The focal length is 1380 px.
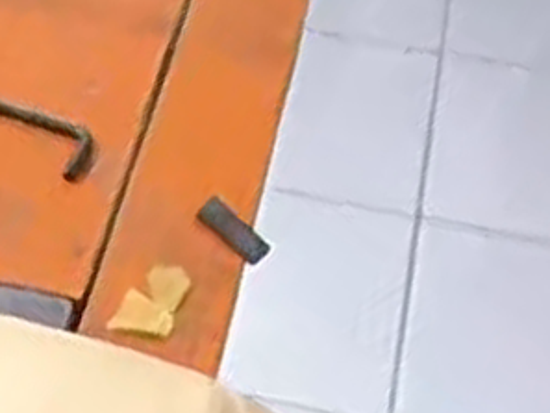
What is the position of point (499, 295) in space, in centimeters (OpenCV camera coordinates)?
(25.1, 10.1, 164.8)

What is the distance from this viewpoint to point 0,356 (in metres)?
0.459

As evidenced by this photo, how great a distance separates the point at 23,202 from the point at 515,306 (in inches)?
46.73

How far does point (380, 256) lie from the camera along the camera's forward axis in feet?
5.473

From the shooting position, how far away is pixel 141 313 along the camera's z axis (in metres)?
0.483

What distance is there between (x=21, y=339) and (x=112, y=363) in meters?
0.032

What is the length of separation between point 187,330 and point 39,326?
53mm

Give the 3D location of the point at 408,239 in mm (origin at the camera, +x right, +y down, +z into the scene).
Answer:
(151, 38, 1646)

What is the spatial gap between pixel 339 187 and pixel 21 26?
1.059m

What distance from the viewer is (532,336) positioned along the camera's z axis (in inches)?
64.72

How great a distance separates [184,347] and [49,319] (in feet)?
0.157

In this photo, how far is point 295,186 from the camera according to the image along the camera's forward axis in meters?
1.620

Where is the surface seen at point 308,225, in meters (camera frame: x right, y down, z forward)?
(0.037, 0.022, 1.661)

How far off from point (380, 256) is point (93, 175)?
116.2cm

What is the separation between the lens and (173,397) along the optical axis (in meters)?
0.463

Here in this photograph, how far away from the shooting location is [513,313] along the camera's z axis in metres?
1.647

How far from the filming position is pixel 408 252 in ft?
5.446

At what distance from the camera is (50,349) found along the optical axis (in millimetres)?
462
